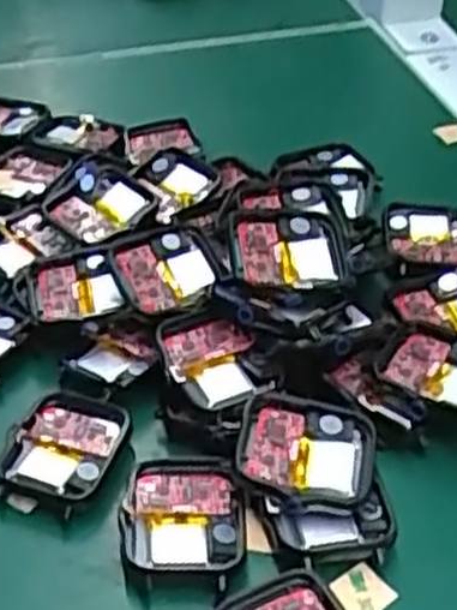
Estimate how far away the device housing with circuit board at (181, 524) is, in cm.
28.7
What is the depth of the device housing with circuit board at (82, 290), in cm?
35.8
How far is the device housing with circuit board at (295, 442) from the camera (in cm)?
29.7
